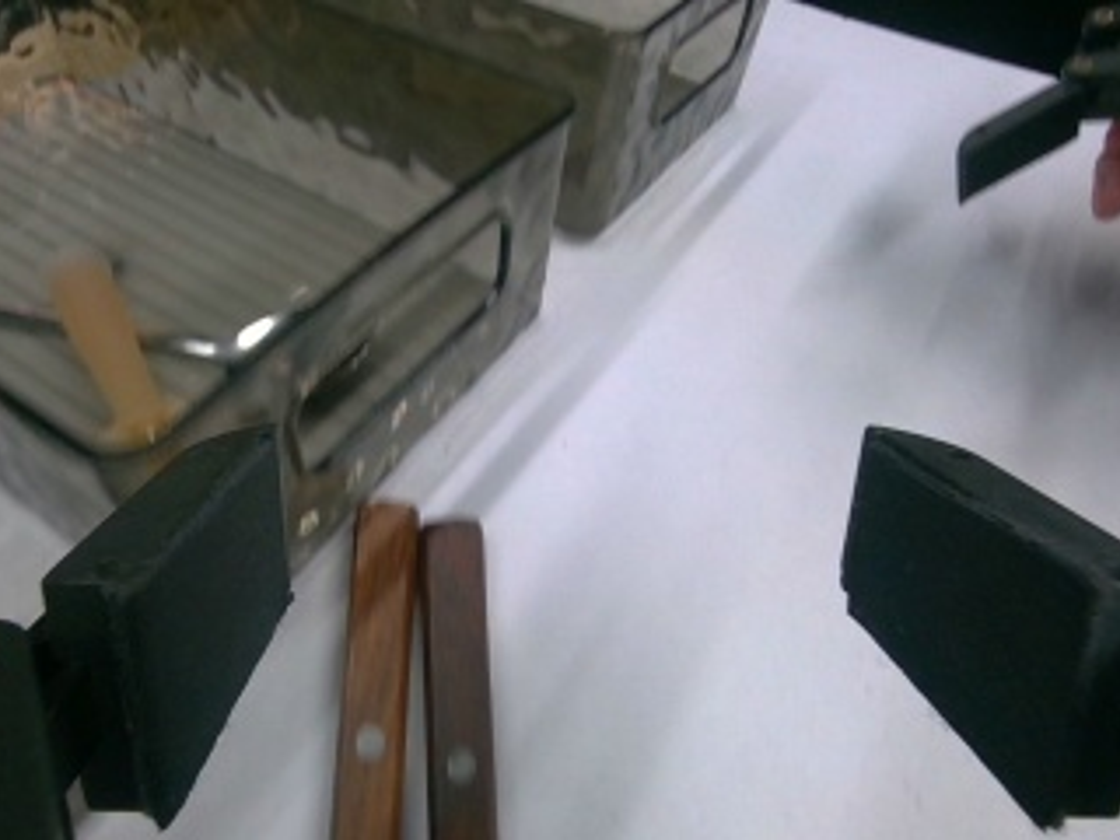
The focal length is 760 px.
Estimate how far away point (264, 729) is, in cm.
17.0
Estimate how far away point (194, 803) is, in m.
0.160
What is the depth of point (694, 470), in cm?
22.5
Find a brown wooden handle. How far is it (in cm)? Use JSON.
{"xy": [386, 547], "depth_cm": 18.8}
